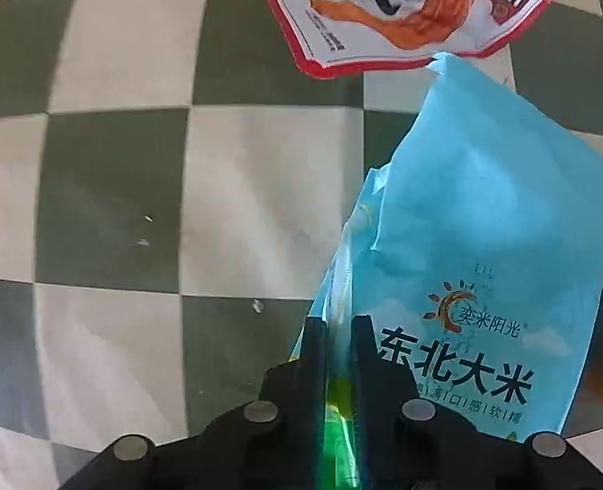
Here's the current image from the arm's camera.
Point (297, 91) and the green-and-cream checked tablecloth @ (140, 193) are 8.4 cm apart.
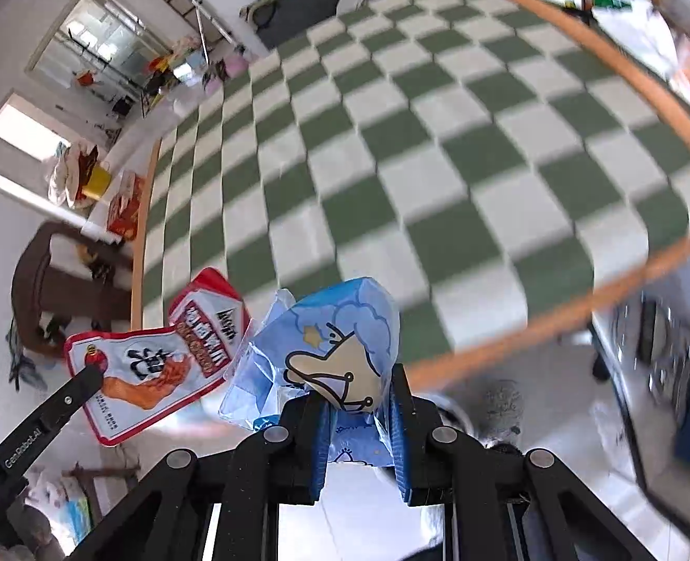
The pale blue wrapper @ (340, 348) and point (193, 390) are 18.0 cm apart.
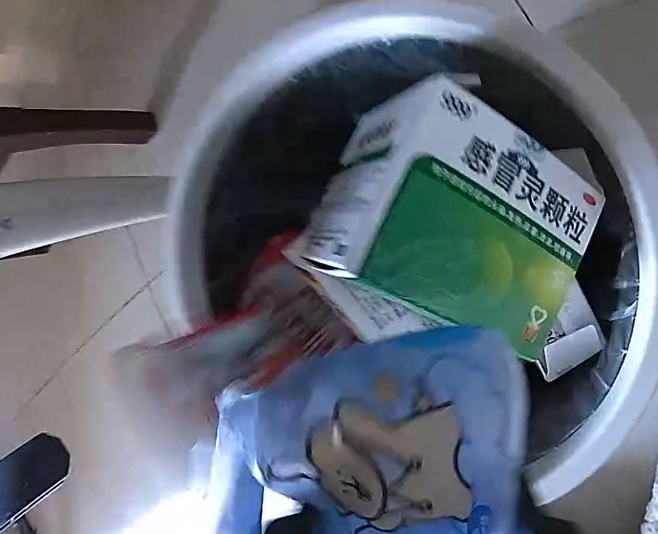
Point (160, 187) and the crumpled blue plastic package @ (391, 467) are 46.4 cm apart.
